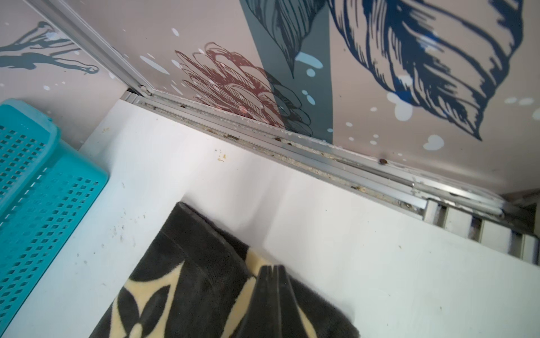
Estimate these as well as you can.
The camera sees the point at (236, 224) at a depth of 10 in.
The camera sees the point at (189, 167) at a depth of 12 in.
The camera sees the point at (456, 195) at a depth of 8 in.
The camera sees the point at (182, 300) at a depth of 8 in.
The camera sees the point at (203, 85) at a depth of 14 in.
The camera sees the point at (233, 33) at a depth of 8 in.
